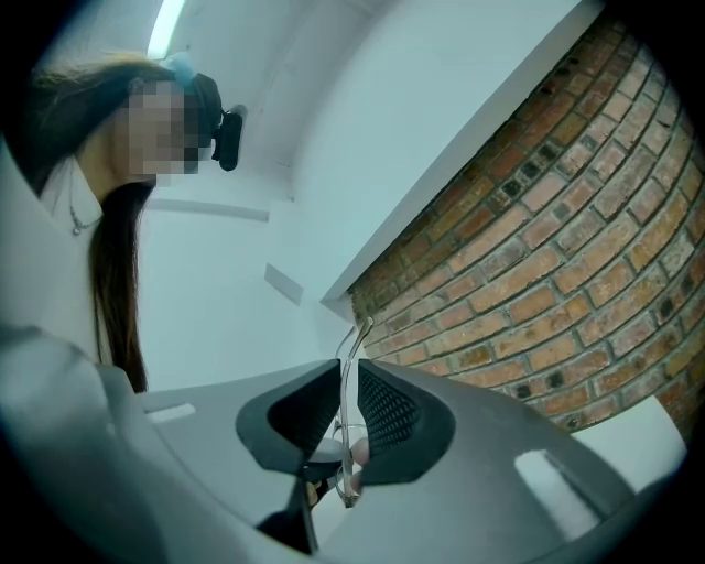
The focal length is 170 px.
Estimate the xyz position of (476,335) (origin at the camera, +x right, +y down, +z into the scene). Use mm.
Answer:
(305, 141, 348)

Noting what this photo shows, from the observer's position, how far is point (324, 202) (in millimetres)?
745

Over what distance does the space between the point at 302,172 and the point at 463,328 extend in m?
1.347

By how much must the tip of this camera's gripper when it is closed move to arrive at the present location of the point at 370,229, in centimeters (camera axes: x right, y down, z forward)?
(5.7, -19.9, 37.6)

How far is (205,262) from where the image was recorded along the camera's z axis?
0.638 m

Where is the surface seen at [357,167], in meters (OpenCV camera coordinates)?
(0.013, -0.409, 0.548)

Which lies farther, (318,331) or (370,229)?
(318,331)

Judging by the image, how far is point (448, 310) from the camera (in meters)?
0.420

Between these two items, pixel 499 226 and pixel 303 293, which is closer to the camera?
pixel 499 226

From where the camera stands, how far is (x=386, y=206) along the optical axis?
437mm

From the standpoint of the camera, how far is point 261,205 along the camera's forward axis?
37.60 inches

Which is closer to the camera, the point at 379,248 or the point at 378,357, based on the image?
the point at 379,248

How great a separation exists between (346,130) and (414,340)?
0.947m

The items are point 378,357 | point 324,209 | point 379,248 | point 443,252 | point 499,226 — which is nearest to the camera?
point 499,226

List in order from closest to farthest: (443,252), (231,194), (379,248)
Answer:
(443,252), (379,248), (231,194)

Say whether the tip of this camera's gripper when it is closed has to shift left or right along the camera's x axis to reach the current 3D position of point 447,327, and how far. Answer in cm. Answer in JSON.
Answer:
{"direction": "right", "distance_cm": 26.7}

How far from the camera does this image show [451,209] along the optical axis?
16.85 inches

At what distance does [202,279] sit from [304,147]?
4.185 ft

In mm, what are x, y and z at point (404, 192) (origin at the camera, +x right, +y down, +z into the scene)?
(130, -221, 388)

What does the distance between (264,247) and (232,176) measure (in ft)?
2.454

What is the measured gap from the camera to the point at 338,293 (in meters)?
0.739

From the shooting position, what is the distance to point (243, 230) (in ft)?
2.703

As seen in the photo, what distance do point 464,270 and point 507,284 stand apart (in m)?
0.115

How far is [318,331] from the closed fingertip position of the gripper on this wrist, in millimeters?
641

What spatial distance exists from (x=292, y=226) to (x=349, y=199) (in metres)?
0.535

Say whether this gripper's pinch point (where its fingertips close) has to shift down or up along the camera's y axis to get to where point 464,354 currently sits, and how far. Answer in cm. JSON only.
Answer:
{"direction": "down", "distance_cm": 14.4}

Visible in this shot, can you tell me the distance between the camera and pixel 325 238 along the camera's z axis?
0.708m
